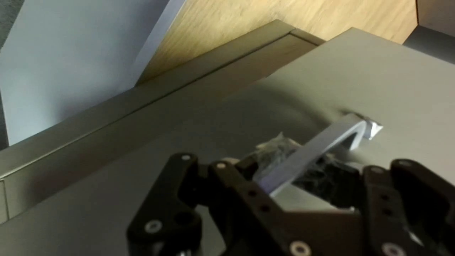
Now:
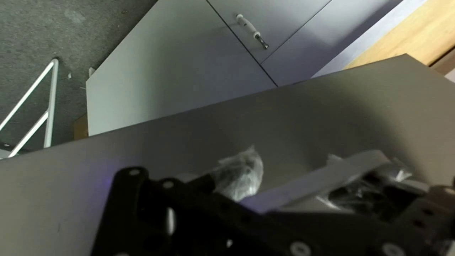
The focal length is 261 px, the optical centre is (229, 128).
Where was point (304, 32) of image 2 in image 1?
out of view
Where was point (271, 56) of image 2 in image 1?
out of view
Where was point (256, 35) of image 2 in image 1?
out of view
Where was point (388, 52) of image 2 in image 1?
out of view
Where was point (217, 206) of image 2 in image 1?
on the gripper
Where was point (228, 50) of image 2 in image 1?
out of view
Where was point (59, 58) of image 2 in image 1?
out of view
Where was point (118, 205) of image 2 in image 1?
on the gripper
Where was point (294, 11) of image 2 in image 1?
out of view
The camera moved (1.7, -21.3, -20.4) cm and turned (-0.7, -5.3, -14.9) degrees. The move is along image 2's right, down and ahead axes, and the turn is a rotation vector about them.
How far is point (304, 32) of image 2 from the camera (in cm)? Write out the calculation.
Same point in image 1: out of view, so can't triangulate
Depth by eye ≈ 47.7 cm
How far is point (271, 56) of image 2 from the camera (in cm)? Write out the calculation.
Same point in image 1: out of view, so can't triangulate
Depth by eye ≈ 49.6 cm
